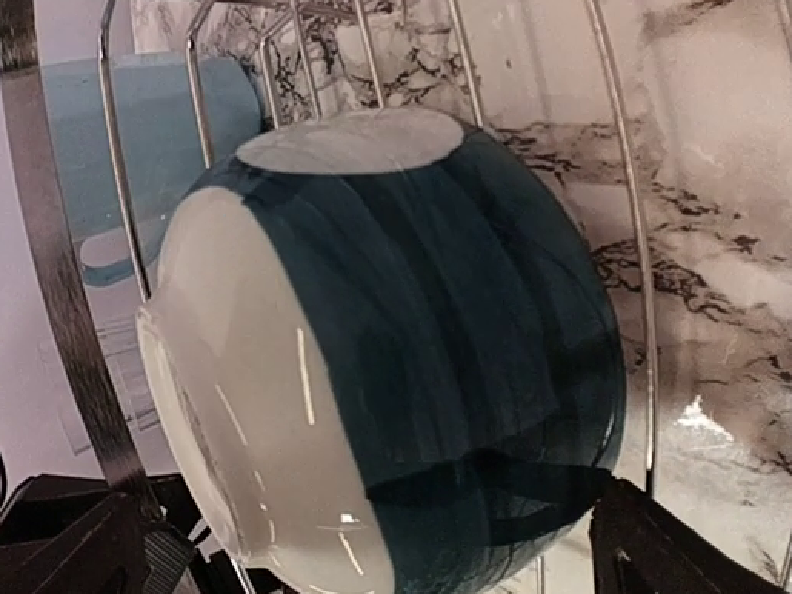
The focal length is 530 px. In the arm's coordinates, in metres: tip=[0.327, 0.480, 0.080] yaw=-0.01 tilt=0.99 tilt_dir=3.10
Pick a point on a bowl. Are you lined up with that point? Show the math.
Bowl: pixel (420, 356)
Spot straight below the gripper: (579, 397)
Error right in the image ≈ 0.009 m (measured in the arm's xy plane; from this camera angle, the point appears left of the landing spot)
Error up in the image ≈ 0.045 m
Image right, in the arm's axes = (cos(yaw), sin(yaw)) = (cos(-0.01), sin(-0.01)) = (1.000, -0.010)
Image up, in the arm's axes = (-sin(yaw), cos(yaw)) = (0.010, 1.000)
Move = error right · image right + error up · image up = 0.009 · (1.000, -0.010) + 0.045 · (0.010, 1.000) = (0.009, 0.045) m
Goal = tip + move = (0.327, 0.480) + (0.009, 0.045) = (0.336, 0.525) m
Distance to move = √(0.009² + 0.045²) = 0.046 m
Lined up (within 0.02 m)? 0.046 ≥ 0.02, so no
